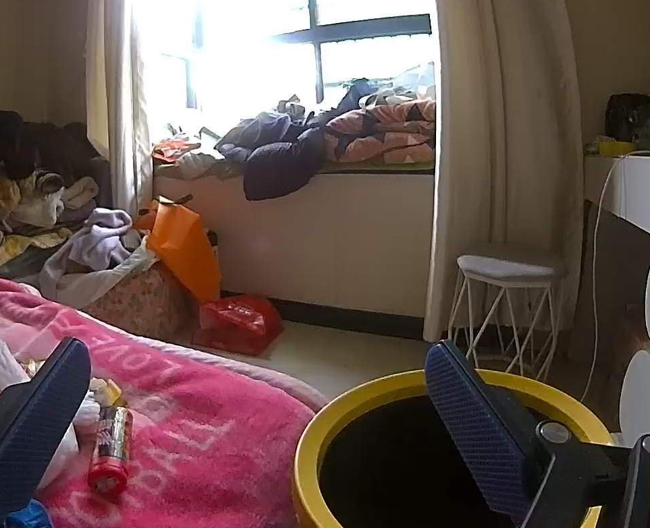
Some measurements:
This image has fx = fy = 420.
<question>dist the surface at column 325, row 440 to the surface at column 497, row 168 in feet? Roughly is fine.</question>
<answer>4</answer>
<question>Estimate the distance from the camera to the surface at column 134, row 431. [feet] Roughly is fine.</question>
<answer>1</answer>
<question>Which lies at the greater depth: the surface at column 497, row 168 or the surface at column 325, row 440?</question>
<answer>surface at column 497, row 168</answer>
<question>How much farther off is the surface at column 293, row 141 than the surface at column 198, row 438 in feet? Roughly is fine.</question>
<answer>4</answer>
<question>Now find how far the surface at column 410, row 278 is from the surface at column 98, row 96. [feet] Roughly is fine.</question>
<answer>6</answer>
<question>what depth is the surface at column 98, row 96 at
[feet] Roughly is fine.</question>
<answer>6</answer>
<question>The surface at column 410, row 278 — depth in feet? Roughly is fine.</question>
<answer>5</answer>
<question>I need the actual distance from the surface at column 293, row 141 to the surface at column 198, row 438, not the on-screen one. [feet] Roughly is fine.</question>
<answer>5</answer>
